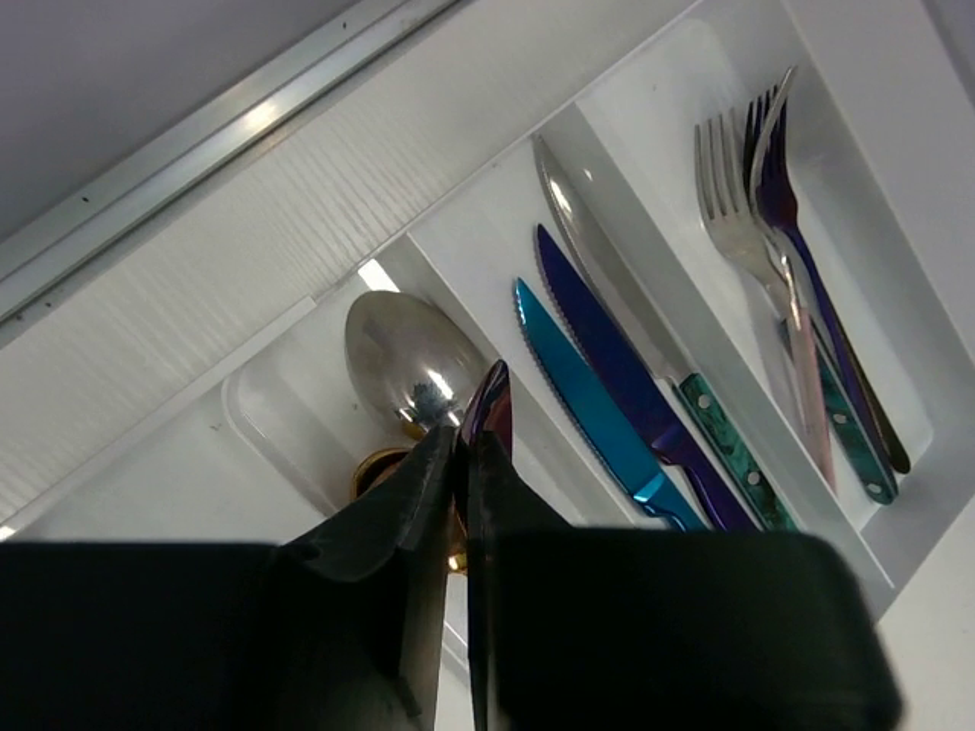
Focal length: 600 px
If this photo were rotated 180 degrees, would the silver spoon @ (399,354) end up to the left or right of the teal knife @ (594,404)?
[A] right [B] left
Answer: [A]
Nudge the blue-purple knife @ (610,343) a little rightward in the picture: are the silver spoon @ (399,354) and the blue-purple knife @ (610,343) then closer together or further apart?
[A] further apart [B] closer together
Answer: [A]
If a horizontal line swept up the image from its bottom edge, which would it touch first, the teal knife @ (594,404) or the silver knife @ (587,244)?
[A] the silver knife [B] the teal knife
Answer: [B]
Seen from the camera, would moving leftward make the gripper's sideways miss of the teal knife @ (594,404) worse?
[A] yes [B] no
Answer: [A]
